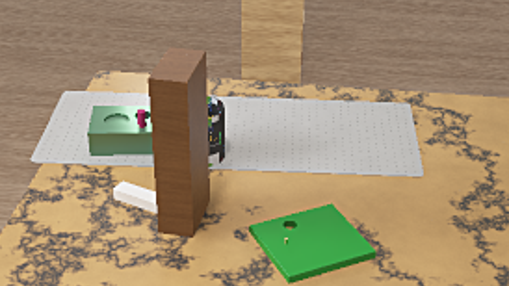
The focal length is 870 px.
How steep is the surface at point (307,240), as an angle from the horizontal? ~0 degrees.
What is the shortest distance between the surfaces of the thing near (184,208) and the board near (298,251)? ~73 mm.
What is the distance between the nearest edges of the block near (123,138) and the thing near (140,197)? ~98 mm.
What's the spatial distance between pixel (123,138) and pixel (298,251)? ~368 mm.
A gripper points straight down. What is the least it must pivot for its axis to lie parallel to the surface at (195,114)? ~0 degrees.
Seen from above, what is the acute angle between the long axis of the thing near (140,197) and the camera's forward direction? ~61 degrees.
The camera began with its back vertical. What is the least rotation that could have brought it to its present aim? ~31 degrees.
